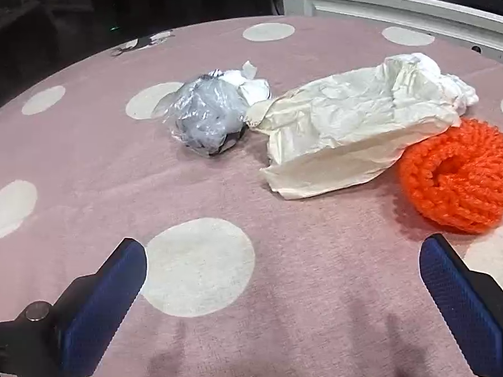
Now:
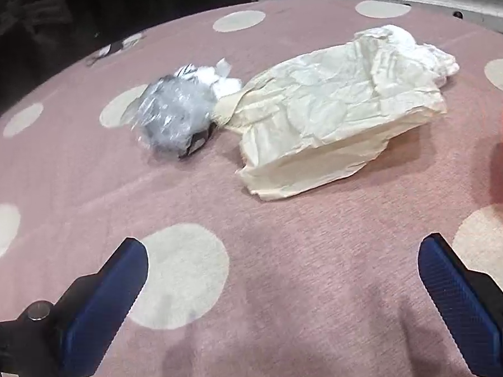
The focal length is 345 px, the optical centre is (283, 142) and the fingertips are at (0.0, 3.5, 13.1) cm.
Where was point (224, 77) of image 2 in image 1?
[250, 79]
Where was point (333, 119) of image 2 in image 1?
[351, 125]
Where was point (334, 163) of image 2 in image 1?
[351, 167]
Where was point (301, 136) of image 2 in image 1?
[320, 137]
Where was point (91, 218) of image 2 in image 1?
[113, 204]
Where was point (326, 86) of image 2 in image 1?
[350, 100]
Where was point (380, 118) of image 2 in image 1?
[392, 125]
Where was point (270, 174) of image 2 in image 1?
[291, 173]
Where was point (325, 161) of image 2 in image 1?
[342, 164]
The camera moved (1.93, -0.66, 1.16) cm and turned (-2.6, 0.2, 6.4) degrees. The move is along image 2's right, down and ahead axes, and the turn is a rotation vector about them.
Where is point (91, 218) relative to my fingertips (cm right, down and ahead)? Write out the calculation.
Match in image 1: (113, 204)
Lens distortion: too large to triangulate
Depth ≈ 21.3 cm
Right of the camera ≈ -13.6 cm
Down from the camera ≈ 5.4 cm
Offset = (right, down, depth) - fingertips = (-13.6, 5.4, 21.3) - (0.0, 3.5, 13.1) = (-13.6, 1.9, 8.2) cm
Would the fingertips close on that exact spot? no
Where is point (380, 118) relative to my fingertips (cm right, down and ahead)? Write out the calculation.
Match in image 1: (392, 125)
Lens distortion: too large to triangulate
Depth ≈ 17.1 cm
Right of the camera = (x - centre x) · depth / focal length = (380 - 283) · 17.1 / 345 = 4.8 cm
Down from the camera = (y - centre y) · depth / focal length = (118 - 142) · 17.1 / 345 = -1.2 cm
Offset = (right, down, depth) - fingertips = (4.8, -1.2, 17.1) - (0.0, 3.5, 13.1) = (4.8, -4.7, 4.0) cm
Would the fingertips close on that exact spot? no
